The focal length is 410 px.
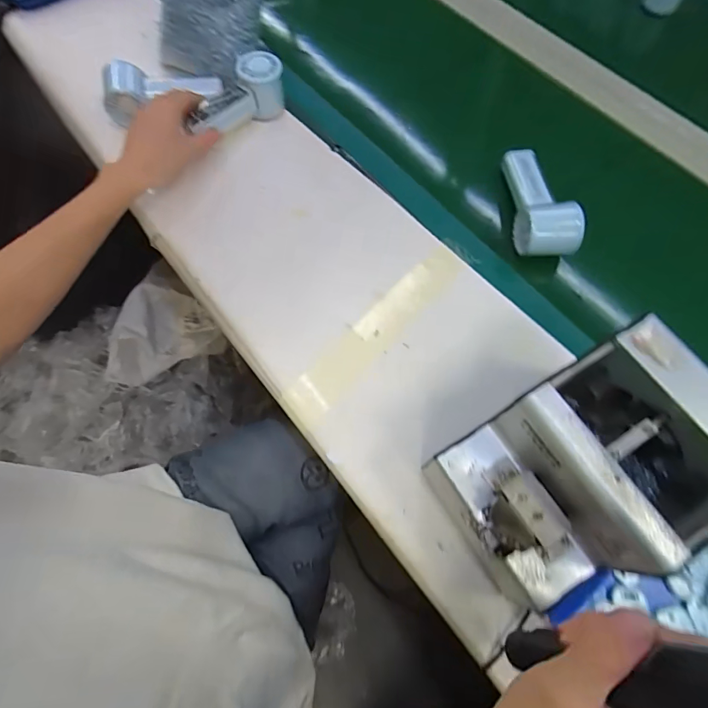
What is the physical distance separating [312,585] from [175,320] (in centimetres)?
88.2

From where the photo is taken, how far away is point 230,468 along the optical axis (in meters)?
0.493

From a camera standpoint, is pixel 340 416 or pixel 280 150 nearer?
pixel 340 416

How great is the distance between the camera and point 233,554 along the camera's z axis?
438 mm

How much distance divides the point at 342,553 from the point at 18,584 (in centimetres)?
90.4

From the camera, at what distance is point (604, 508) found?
9.86 inches

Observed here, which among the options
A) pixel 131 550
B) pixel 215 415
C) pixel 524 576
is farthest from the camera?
pixel 215 415

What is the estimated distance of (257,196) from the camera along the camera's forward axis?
53.9 centimetres

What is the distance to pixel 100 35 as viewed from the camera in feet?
2.062

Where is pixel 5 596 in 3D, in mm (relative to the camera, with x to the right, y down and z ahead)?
(-206, 143, 243)

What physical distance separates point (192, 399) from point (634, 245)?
3.468 ft

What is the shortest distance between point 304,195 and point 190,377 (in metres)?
0.803

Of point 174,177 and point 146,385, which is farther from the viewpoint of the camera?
point 146,385

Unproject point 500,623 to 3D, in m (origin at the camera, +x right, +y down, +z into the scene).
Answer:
(0.120, 0.222, 0.338)

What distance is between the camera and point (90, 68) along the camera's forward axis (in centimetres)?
63.6

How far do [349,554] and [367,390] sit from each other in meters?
0.783

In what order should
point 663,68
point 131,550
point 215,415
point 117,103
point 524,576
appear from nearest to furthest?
point 524,576
point 131,550
point 117,103
point 663,68
point 215,415

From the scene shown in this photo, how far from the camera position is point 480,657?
337 mm

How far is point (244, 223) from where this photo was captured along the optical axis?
1.720ft

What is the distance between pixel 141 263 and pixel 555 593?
1.081 meters

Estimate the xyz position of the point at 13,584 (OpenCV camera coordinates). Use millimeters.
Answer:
(-207, 140, 251)

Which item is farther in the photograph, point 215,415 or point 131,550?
point 215,415

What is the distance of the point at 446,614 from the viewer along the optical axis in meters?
0.353
